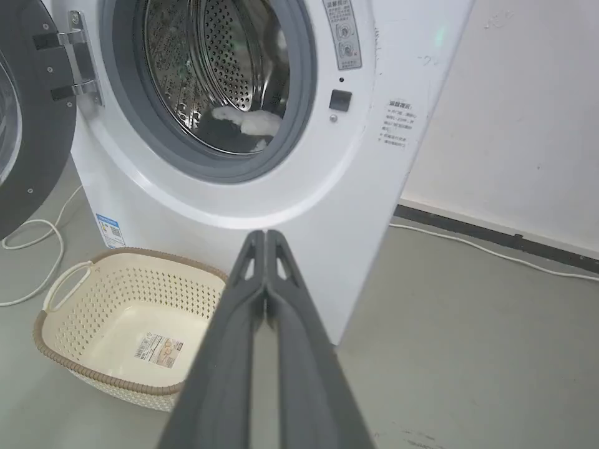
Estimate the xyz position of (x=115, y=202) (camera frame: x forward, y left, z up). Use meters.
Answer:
(0.597, 0.387, 0.045)

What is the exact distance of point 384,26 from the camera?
0.965 ft

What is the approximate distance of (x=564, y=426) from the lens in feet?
1.91

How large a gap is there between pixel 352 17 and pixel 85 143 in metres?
0.51

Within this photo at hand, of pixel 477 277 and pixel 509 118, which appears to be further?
pixel 477 277

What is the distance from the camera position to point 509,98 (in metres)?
0.75

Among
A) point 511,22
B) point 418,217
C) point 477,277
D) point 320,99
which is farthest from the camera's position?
point 418,217

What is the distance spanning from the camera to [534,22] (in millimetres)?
665

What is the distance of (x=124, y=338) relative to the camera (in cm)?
57.4

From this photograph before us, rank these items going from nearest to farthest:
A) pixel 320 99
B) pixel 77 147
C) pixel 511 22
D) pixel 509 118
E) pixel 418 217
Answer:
pixel 320 99, pixel 77 147, pixel 511 22, pixel 509 118, pixel 418 217

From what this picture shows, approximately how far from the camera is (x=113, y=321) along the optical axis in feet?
1.95

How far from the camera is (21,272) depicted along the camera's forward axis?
66.1 centimetres

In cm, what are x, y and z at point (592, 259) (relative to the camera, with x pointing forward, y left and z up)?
(88.8, -77.9, -9.2)

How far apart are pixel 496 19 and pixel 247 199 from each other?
0.67 m

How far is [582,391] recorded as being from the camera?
2.098 ft

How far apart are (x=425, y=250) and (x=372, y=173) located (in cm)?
60.7

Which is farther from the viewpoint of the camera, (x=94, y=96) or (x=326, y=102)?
(x=94, y=96)

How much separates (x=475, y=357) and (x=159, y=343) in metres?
0.65

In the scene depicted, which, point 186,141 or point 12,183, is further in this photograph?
point 186,141

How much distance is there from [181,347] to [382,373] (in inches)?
15.55

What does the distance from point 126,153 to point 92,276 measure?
0.24 m

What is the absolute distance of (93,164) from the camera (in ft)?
1.81

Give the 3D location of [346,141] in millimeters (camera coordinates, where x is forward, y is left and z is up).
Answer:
(386, -56, 102)
